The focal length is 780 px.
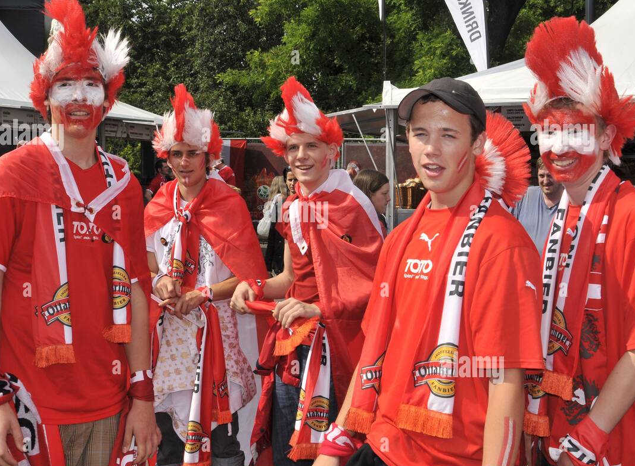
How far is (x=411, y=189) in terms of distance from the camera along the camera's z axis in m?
11.3

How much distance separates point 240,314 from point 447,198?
2549 millimetres

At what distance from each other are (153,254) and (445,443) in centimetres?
304

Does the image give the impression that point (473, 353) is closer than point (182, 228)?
Yes

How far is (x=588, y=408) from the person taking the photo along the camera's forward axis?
255 cm

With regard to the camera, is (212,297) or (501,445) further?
(212,297)

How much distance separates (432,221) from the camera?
249 centimetres

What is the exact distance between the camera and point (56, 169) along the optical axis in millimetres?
2786

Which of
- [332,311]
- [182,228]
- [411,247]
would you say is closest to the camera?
[411,247]

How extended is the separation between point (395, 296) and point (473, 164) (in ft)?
1.60

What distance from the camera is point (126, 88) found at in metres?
27.5

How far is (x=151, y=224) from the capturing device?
4.91 m

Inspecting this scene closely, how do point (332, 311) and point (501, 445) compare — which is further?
point (332, 311)

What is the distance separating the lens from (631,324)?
2437 millimetres

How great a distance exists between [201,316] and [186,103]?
4.45ft

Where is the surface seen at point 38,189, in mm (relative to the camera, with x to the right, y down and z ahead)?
(-969, -150, 2683)

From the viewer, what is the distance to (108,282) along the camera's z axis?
2834mm

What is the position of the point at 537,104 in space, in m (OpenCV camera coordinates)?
(0.80, -0.47, 2.86)

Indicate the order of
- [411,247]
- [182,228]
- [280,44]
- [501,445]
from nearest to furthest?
1. [501,445]
2. [411,247]
3. [182,228]
4. [280,44]

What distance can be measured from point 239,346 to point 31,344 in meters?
2.24

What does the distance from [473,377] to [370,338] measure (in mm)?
376

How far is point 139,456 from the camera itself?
9.31 ft

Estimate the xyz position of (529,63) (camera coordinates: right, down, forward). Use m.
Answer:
(0.78, -0.63, 2.91)
